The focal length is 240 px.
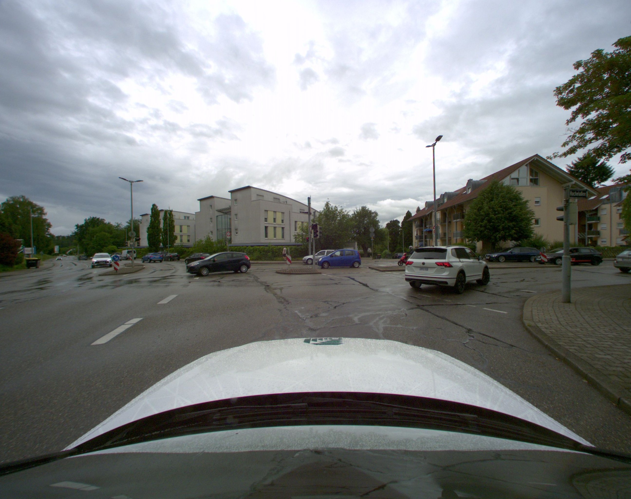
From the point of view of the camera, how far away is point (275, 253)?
3070 cm

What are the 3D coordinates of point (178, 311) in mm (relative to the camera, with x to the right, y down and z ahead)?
(-3715, 1641, 6202)

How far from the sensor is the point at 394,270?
51.2 ft

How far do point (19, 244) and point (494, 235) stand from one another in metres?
52.4

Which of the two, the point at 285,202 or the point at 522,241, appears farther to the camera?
the point at 285,202

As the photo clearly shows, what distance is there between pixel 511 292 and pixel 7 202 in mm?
124803

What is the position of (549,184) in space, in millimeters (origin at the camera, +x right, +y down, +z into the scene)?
(30689, -8405, 31633)

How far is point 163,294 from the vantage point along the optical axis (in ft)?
28.4

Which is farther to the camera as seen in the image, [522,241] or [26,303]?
[522,241]

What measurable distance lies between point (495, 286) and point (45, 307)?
15559 mm

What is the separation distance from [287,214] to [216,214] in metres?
16.1

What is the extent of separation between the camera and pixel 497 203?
2673 centimetres

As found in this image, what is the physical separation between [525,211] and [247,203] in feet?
130

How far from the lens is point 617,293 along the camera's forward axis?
7238 millimetres

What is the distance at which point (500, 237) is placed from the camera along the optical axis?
2861cm

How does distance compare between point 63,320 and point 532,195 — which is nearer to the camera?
point 63,320

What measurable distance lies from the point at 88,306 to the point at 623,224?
15741mm

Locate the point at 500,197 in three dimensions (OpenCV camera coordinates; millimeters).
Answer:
(20370, -5572, 26652)

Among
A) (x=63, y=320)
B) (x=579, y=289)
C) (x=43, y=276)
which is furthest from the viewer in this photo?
(x=43, y=276)

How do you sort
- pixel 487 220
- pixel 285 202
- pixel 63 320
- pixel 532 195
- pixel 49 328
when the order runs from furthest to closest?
pixel 285 202 > pixel 532 195 > pixel 487 220 > pixel 63 320 > pixel 49 328

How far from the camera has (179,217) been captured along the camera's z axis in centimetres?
6869

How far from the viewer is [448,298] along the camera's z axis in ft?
24.3

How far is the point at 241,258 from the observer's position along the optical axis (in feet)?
52.5
